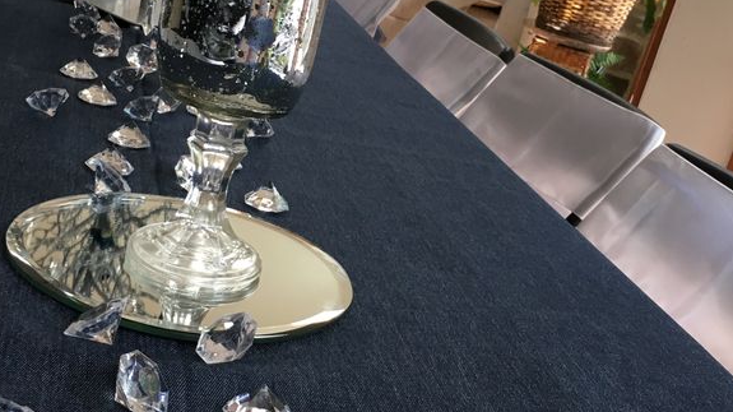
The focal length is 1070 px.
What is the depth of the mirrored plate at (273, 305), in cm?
82.1
